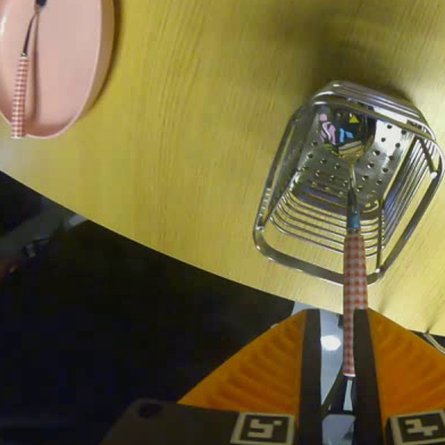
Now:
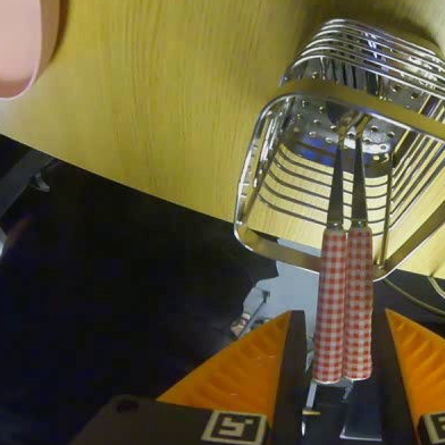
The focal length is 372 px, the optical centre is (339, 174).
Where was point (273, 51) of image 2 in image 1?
[284, 115]
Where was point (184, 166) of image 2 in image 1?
[194, 220]
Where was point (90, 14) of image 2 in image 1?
[133, 72]
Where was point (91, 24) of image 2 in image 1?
[132, 82]
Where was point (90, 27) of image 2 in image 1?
[130, 85]
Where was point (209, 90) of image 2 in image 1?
[228, 147]
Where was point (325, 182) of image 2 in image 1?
[322, 233]
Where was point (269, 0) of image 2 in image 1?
[285, 72]
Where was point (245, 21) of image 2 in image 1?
[265, 88]
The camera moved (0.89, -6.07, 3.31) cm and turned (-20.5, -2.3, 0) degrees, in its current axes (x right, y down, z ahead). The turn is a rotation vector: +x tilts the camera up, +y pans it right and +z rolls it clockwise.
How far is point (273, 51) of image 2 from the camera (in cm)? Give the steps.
In image 1: (284, 115)
Lens distortion: too large to triangulate
Estimated depth ≈ 20.4 cm
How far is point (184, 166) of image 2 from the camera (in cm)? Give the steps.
In image 1: (194, 220)
Lens distortion: too large to triangulate
Estimated depth ≈ 29.5 cm
